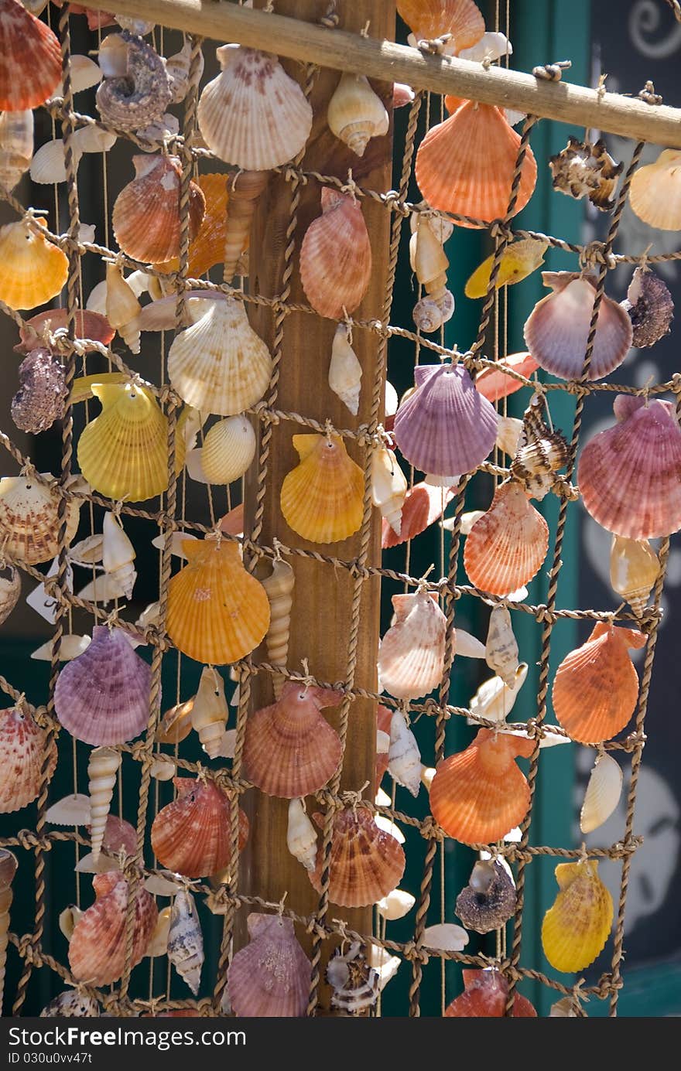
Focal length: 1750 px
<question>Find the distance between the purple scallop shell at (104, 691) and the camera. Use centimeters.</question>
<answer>Around 71.4 cm.</answer>
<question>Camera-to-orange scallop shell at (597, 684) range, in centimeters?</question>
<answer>Around 72.7 cm.</answer>
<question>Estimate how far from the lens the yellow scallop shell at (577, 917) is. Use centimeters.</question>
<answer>Around 74.3 cm.</answer>
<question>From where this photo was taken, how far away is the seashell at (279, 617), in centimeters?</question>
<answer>Around 71.9 cm.</answer>
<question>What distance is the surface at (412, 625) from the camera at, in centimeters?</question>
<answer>Around 75.2 cm.</answer>
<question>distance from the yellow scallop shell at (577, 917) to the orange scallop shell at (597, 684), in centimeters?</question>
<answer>Around 10.2 cm.</answer>
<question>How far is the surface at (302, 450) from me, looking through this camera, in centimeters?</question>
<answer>Around 72.0 cm.</answer>
